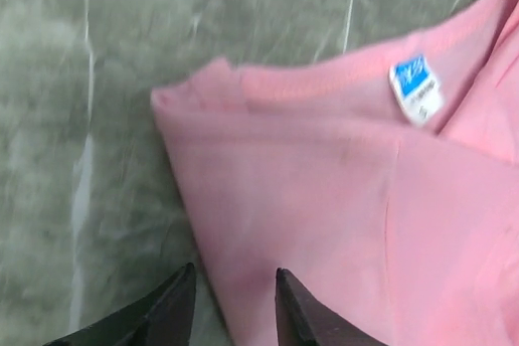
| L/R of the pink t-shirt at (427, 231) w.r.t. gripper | right |
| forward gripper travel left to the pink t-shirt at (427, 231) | 2.1 in |
